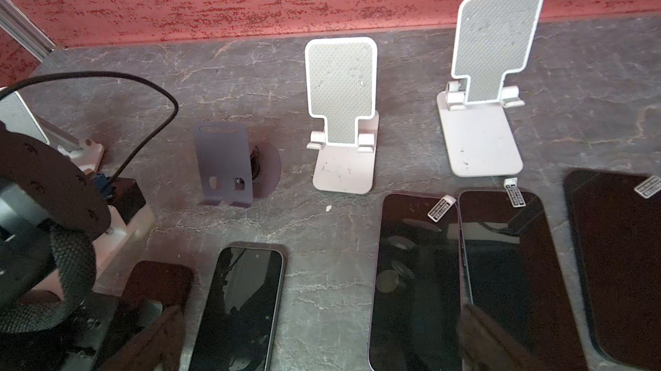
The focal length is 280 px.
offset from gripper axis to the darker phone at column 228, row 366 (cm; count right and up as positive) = (-8, -16)
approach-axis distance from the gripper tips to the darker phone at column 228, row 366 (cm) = 8
